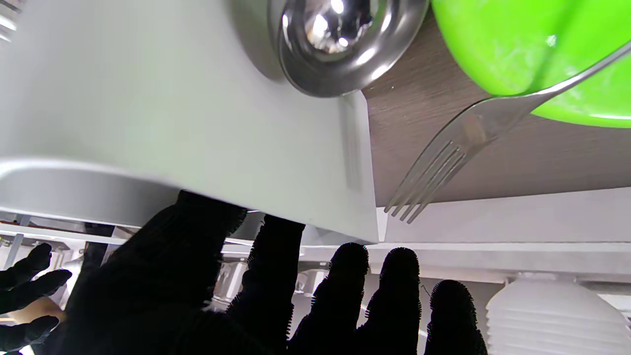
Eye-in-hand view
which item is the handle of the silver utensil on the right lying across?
The bright green plastic dish
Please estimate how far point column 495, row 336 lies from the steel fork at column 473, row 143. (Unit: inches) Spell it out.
Eleven inches
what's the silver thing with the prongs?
A metal fork
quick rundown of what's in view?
A shiny rounded metal item sits by a smooth white tray-like object, with a fork and a bright green plastic dish to the right on a brown wood-look surface. Black gripper fingers reach in along the bottom. Behind them is a bright room with white fixtures.
